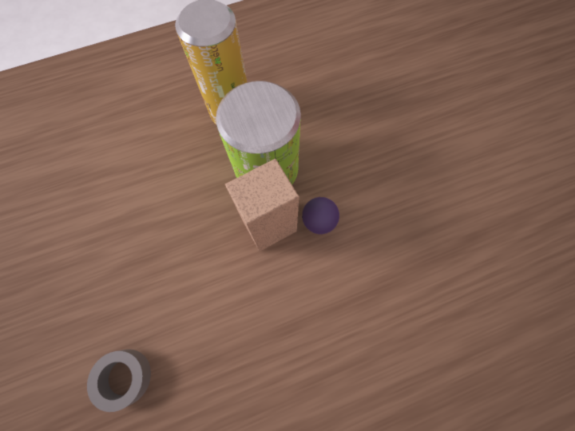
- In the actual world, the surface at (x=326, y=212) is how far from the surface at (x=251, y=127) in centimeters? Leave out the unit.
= 11.2
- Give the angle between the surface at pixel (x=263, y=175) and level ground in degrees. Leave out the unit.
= 0
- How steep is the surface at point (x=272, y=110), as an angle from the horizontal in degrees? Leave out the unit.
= 0
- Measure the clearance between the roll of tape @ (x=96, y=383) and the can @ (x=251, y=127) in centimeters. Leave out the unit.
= 19.9
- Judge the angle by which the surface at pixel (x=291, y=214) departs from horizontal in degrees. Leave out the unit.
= 90
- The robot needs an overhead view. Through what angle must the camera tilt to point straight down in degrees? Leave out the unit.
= 18
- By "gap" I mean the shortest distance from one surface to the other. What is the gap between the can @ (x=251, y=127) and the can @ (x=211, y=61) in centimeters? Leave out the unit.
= 2.8
